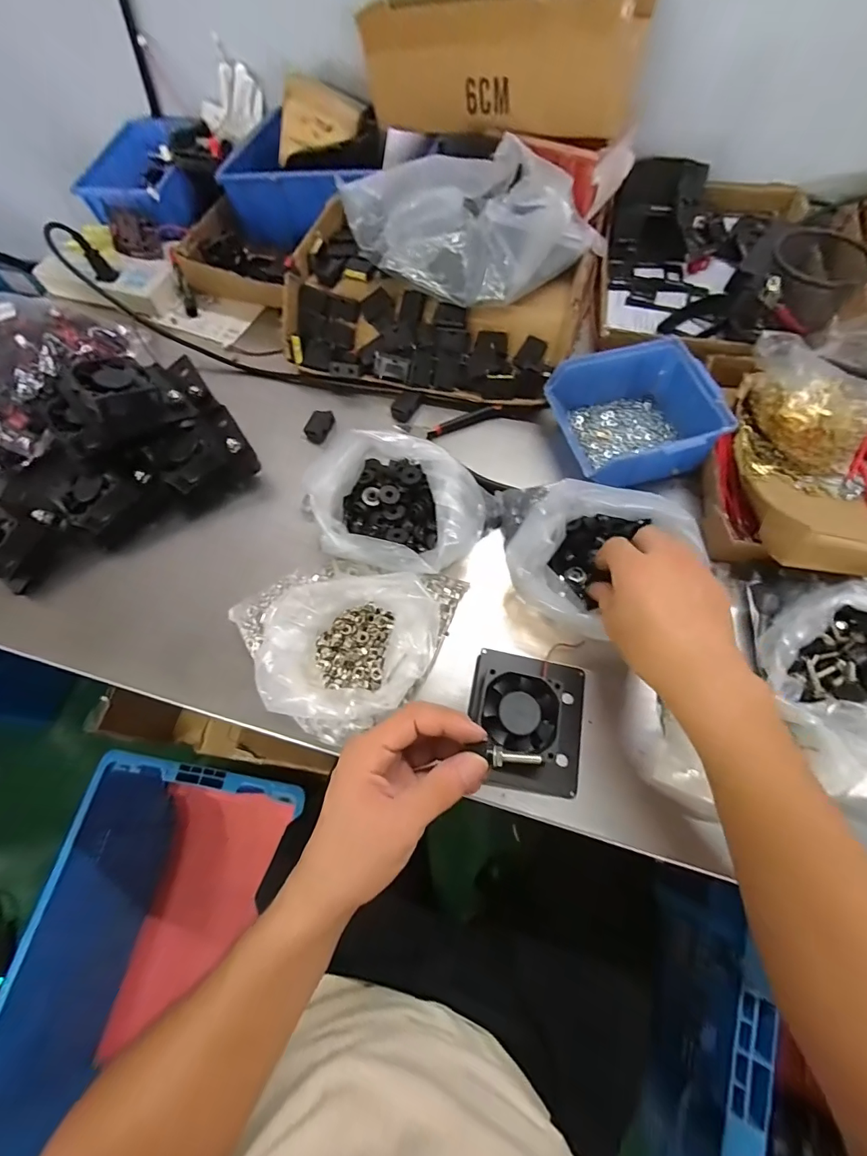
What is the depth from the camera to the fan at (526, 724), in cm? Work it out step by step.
Opposite edges: (526, 657), (526, 791)
Actual size parallel to the image plane ≈ 10.3 cm
Size in the image = 791 - 657 = 134 px
Focal length ≈ 450 px
Distance from the camera = focal length * actual size / size in the image = 450 * 10.3 / 134 = 34.6 cm
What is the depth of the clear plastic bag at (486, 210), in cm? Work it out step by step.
Opposite edges: (359, 252), (571, 180)
Actual size parallel to the image plane ≈ 22.2 cm
Size in the image = sqrt((571 - 359)^2 + (252 - 180)^2) = 224 px
Distance from the camera = focal length * actual size / size in the image = 450 * 22.2 / 224 = 44.6 cm
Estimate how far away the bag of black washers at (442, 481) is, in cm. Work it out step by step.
Opposite edges: (305, 499), (485, 499)
Actual size parallel to the image plane ≈ 16.1 cm
Size in the image = 485 - 305 = 180 px
Distance from the camera = focal length * actual size / size in the image = 450 * 16.1 / 180 = 40.3 cm
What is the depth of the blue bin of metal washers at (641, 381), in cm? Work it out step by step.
Opposite edges: (562, 434), (722, 391)
Actual size parallel to the image plane ≈ 16.1 cm
Size in the image = sqrt((722 - 562)^2 + (434 - 391)^2) = 166 px
Distance from the camera = focal length * actual size / size in the image = 450 * 16.1 / 166 = 43.6 cm
